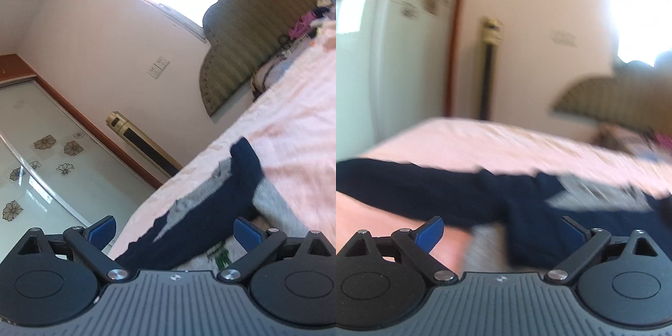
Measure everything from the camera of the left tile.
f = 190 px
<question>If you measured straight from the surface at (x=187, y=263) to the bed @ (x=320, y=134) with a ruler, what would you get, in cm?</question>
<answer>roughly 24.4 cm</answer>
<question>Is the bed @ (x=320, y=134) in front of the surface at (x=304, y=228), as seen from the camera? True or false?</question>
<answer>false</answer>
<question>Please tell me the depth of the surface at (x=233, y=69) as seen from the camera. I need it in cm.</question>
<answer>roughly 111.0 cm</answer>
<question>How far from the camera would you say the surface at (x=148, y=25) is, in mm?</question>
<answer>roughly 1136 mm</answer>
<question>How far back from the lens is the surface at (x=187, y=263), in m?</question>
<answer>roughly 0.244 m</answer>
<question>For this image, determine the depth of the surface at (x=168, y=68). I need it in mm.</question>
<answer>roughly 1251 mm</answer>
